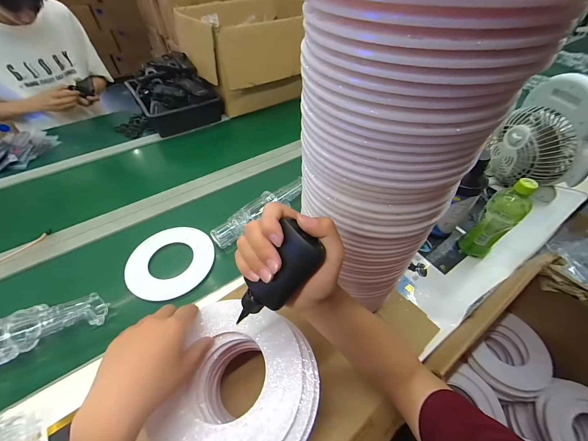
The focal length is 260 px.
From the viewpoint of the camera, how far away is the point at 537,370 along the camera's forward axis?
615 millimetres

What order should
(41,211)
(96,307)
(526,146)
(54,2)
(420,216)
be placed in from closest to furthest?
(420,216)
(96,307)
(526,146)
(54,2)
(41,211)

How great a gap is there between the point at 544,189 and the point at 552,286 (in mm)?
311

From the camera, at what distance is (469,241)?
58.2cm

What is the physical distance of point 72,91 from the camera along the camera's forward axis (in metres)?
1.013

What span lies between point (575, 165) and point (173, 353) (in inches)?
35.47

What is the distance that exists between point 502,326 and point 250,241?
2.553 ft

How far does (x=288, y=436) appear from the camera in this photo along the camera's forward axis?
0.956 feet

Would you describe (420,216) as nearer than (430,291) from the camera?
Yes

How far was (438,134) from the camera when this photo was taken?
20.3 centimetres

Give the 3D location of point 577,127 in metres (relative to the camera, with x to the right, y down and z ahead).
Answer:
(0.640, -0.210, 0.583)

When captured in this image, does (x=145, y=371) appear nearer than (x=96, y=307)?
Yes

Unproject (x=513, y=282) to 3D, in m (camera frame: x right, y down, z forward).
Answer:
(0.434, 0.123, 0.510)

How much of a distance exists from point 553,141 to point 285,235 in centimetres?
74.9

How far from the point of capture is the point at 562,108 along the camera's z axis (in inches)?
22.95

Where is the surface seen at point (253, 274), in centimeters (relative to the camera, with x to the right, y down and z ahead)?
(-4.0, 5.4, 25.7)

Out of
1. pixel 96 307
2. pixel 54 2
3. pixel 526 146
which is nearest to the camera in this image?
pixel 96 307

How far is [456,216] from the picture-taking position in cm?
58.0

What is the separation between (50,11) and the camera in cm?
98.6

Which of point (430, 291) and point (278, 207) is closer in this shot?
point (278, 207)

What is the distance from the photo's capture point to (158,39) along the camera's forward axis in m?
1.930

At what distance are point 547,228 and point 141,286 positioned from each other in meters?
0.971

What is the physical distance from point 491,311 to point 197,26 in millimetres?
1137
